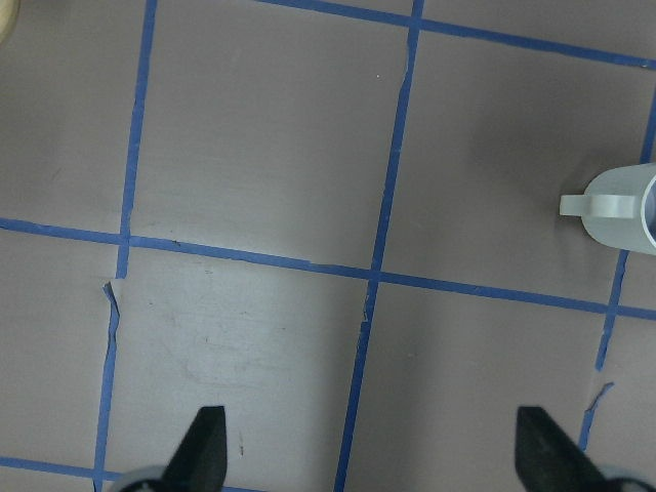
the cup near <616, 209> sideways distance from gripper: right by 21.3 cm
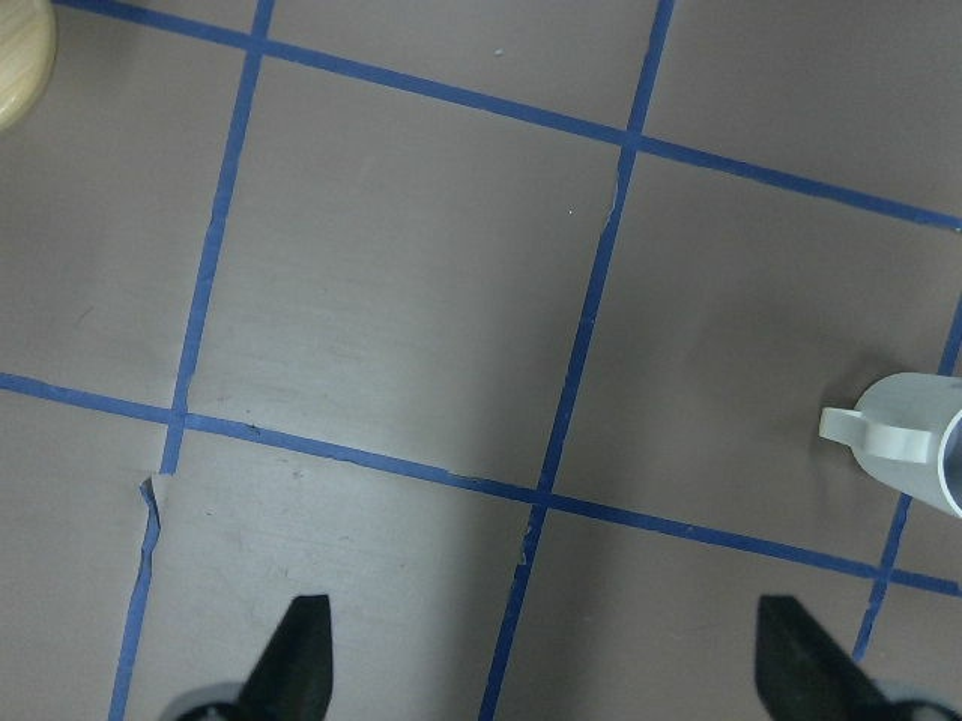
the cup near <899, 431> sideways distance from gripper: right by 21.3 cm
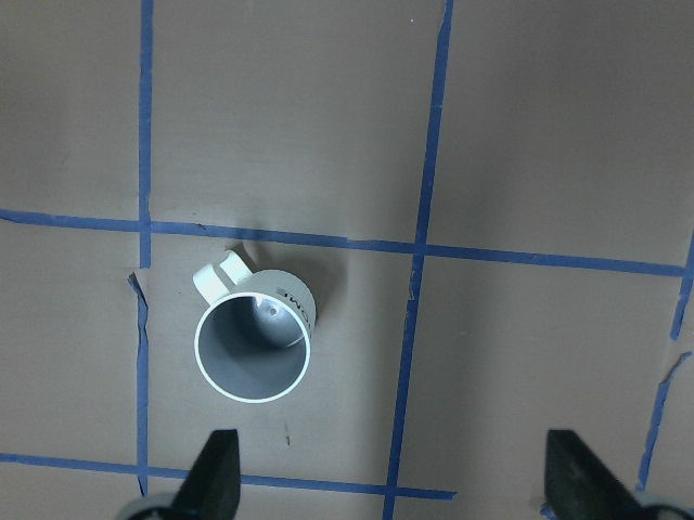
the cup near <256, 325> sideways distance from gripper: left by 9.9 cm
